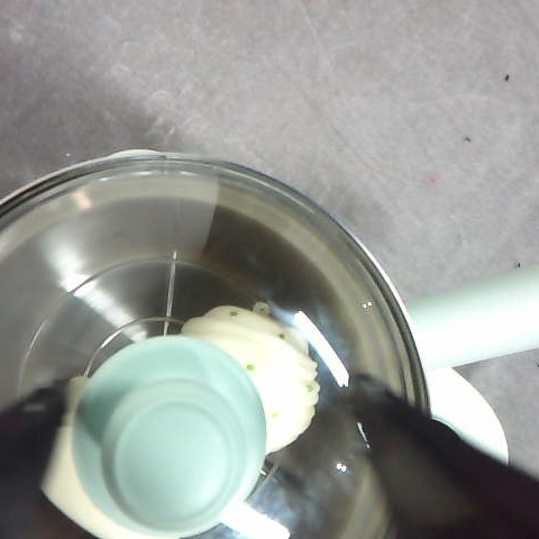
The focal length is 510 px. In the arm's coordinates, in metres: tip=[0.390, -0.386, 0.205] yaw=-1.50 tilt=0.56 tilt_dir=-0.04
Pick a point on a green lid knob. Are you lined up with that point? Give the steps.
Green lid knob: at (170, 431)
Spot straight below the gripper: (214, 392)
Offset right in the picture ≈ -0.011 m
Offset up in the picture ≈ -0.007 m
Picture right, in the arm's axes = (cos(yaw), sin(yaw)) = (cos(-1.50), sin(-1.50)) = (0.071, -0.997)
Picture up, in the arm's axes = (-sin(yaw), cos(yaw)) = (0.997, 0.071)
Move = offset right * picture right + offset up * picture up = -0.011 * (0.071, -0.997) + (-0.007) * (0.997, 0.071) = (-0.008, 0.010) m
New position = tip + move = (0.390, -0.386) + (-0.008, 0.010) = (0.382, -0.376) m
Distance to move = sqrt((-0.008)^2 + 0.010^2) = 0.013 m
Lined up (within 0.02 m)? 0.013 < 0.02, so yes
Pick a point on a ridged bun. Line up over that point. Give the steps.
Ridged bun: at (275, 364)
Spot straight below the gripper: (214, 392)
Offset right in the picture ≈ 0.023 m
Offset up in the picture ≈ 0.007 m
Picture right, in the arm's axes = (cos(yaw), sin(yaw)) = (cos(-1.50), sin(-1.50)) = (0.071, -0.997)
Picture up, in the arm's axes = (-sin(yaw), cos(yaw)) = (0.997, 0.071)
Move = offset right * picture right + offset up * picture up = 0.023 * (0.071, -0.997) + 0.007 * (0.997, 0.071) = (0.009, -0.022) m
New position = tip + move = (0.390, -0.386) + (0.009, -0.022) = (0.399, -0.408) m
Distance to move = sqrt(0.009^2 + (-0.022)^2) = 0.024 m
Lined up to begin with (within 0.02 m)? 0.024 >= 0.02, so no
